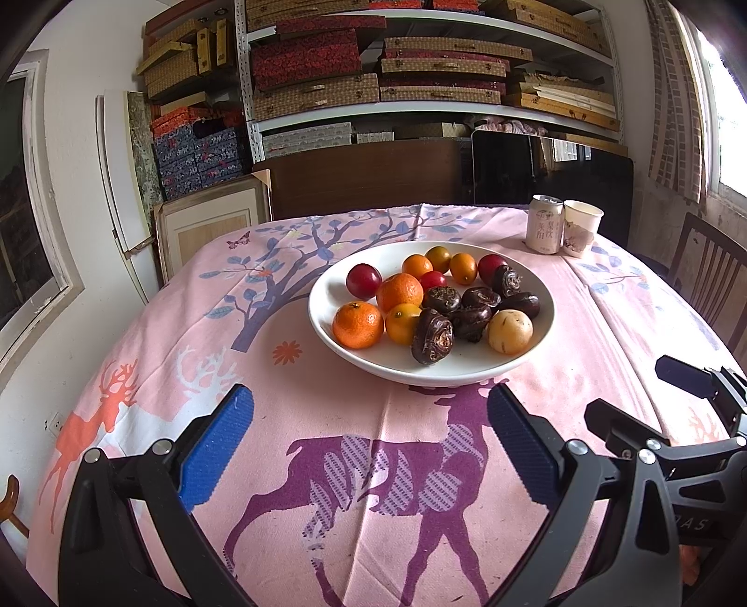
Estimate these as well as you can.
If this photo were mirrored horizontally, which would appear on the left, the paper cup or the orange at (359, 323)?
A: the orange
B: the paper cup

B

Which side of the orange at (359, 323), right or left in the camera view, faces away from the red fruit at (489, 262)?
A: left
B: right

A

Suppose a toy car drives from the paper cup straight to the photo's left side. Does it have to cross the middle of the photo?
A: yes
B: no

A

